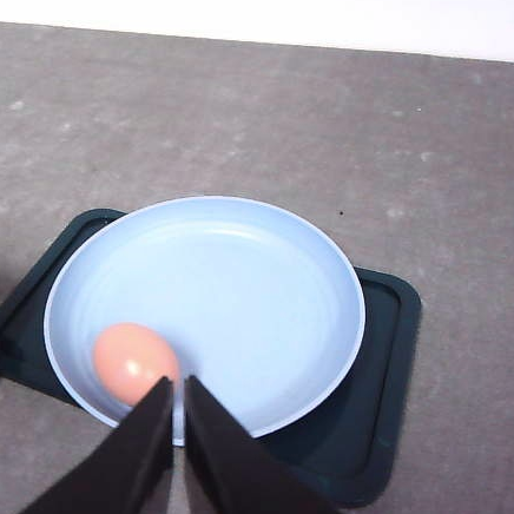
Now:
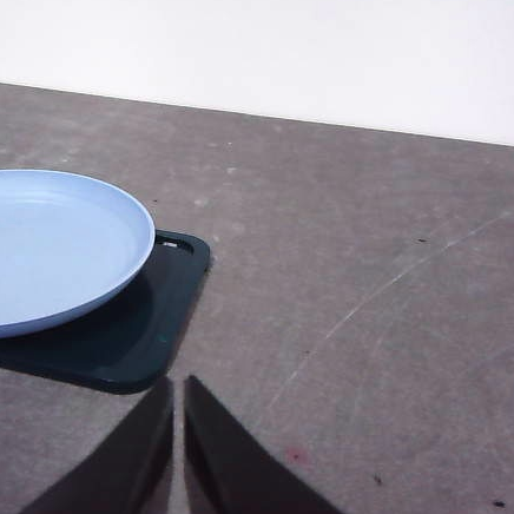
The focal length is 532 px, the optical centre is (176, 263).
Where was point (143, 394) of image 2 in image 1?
[369, 510]
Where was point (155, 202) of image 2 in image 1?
[341, 215]
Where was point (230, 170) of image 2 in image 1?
[424, 156]
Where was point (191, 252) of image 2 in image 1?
[397, 303]
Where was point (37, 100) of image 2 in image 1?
[188, 58]
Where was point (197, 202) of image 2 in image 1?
[391, 213]
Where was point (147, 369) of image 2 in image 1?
[372, 480]
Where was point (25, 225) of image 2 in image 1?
[212, 266]
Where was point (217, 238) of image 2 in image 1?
[422, 273]
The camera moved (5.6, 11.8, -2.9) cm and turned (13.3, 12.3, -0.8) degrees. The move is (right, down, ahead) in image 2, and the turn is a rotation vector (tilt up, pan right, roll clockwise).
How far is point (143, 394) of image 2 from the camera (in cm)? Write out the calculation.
Same point in image 1: (369, 510)
Lens distortion: small
Without the rotation = (369, 510) rotated by (-13.3, -12.3, 0.8) degrees = (261, 664)
Parallax in y = 664 - 394 = 270 px
Pixels from centre = 664 - 263 = 401 px
Depth = (focal length × move down - pixels from centre × move ahead) / parallax = (532 × 11.8 - 401 × (-2.9)) / 270 = (6277.6 - (-1162.9)) / 270 = 7440.5 / 270 = 27.6 cm
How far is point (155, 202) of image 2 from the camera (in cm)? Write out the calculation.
Same point in image 1: (341, 215)
Lens distortion: small
Without the rotation = (341, 215) rotated by (-13.3, -12.3, 0.8) degrees = (222, 340)
Parallax in y = 340 - 202 = 138 px
Pixels from centre = 340 - 263 = 77 px
Depth = (focal length × move down - pixels from centre × move ahead) / parallax = (532 × 11.8 - 77 × (-2.9)) / 138 = (6277.6 - (-223.3)) / 138 = 6500.9 / 138 = 47.1 cm
